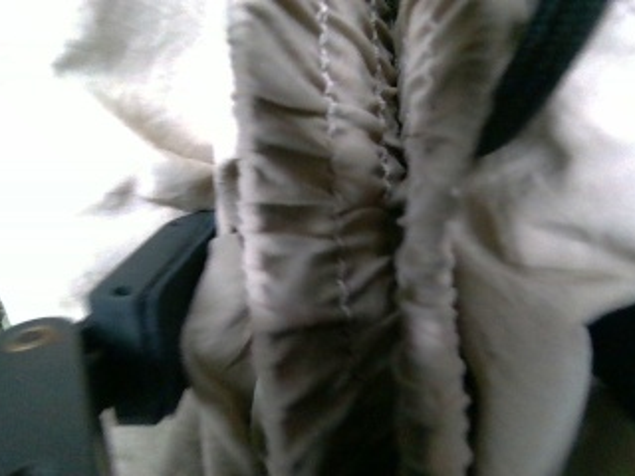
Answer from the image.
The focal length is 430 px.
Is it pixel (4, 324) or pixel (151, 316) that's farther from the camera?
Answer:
pixel (4, 324)
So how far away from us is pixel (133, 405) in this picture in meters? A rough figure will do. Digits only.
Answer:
0.07
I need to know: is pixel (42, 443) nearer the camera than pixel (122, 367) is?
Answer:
Yes
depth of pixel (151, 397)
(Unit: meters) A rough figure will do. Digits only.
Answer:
0.07
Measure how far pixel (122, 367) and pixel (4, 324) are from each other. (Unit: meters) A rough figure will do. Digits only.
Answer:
0.08
